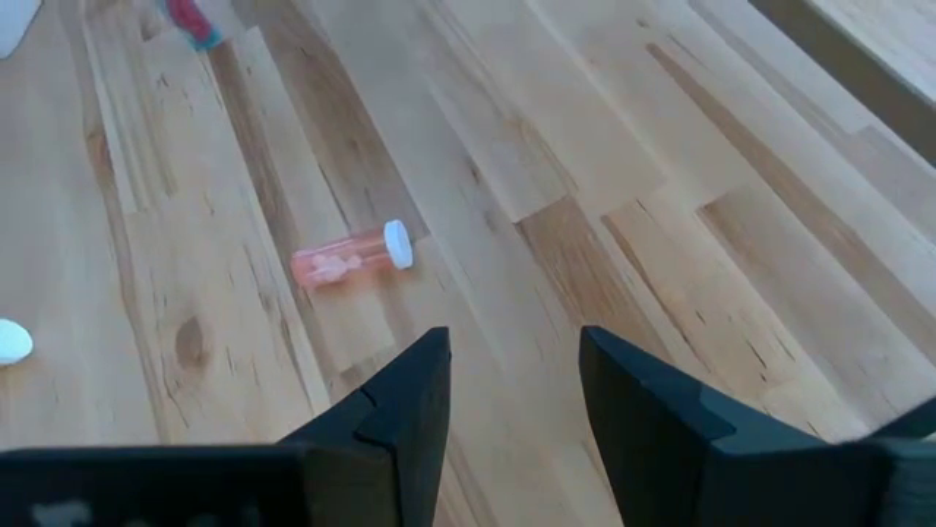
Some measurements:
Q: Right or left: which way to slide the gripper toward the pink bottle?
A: Left.
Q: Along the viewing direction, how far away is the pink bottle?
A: Its depth is about 27.9 cm.
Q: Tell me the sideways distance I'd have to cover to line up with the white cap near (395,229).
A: About 5.5 cm to the left.
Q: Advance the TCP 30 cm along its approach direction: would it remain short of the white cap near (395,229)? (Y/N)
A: N
